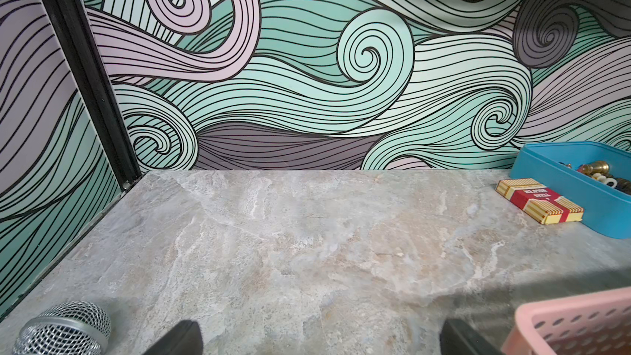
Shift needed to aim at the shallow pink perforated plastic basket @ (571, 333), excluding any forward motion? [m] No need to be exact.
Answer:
Approximately 0.18 m right and 0.08 m down.
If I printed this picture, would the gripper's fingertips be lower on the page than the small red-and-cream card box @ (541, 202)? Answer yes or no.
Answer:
Yes.
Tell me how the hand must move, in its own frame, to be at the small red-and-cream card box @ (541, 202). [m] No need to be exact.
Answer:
You'd move 0.34 m right, 0.10 m down and 0.27 m forward.
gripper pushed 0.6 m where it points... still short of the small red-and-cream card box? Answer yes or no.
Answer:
No
